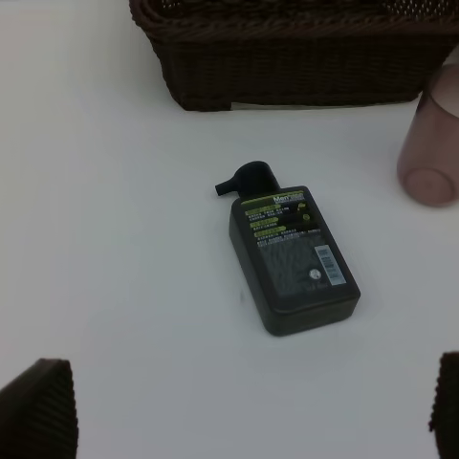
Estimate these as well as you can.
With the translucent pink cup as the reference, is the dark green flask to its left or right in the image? left
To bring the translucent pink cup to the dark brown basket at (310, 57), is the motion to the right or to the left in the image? left
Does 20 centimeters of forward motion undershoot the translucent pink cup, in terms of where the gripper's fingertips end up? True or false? True
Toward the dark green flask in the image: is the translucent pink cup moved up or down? down
